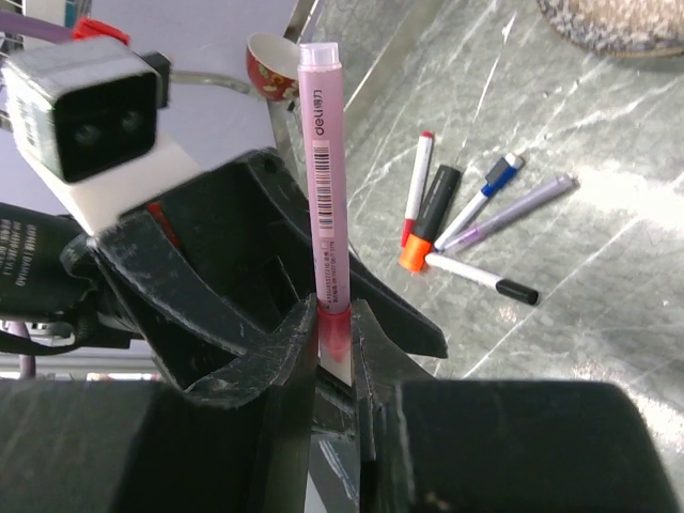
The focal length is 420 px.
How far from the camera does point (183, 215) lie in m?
0.172

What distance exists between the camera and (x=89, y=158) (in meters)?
0.157

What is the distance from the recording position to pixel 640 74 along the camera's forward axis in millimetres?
270

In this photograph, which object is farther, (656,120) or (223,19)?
(223,19)

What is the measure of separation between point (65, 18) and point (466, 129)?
0.515 meters

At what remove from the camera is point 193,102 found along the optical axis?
758 mm

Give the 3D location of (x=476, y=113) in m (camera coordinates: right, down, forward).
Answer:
(0.118, -0.131, 0.390)

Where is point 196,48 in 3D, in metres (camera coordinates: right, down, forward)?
(-0.266, -0.355, 0.721)

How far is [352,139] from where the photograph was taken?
57.9cm

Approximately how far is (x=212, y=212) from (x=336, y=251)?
78mm

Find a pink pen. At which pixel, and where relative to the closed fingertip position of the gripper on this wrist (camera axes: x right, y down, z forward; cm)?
(324, 171), offset (-0.2, -4.1, -3.3)

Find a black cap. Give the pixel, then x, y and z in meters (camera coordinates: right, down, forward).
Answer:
(518, 291), at (0.125, 0.028, 0.311)

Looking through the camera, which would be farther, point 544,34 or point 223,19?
point 223,19

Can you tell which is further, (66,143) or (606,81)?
(606,81)

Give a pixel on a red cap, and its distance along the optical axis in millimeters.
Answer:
(407, 228), 433 millimeters

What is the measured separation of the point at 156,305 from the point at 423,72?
422 mm

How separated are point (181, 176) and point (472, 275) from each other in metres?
0.247

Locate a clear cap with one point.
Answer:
(336,358)

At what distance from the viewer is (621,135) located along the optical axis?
0.275 meters

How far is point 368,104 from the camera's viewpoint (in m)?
0.542

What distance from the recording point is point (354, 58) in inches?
24.36

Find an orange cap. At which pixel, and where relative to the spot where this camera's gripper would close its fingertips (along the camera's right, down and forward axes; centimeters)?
[412,257], offset (6.6, -1.6, 26.2)
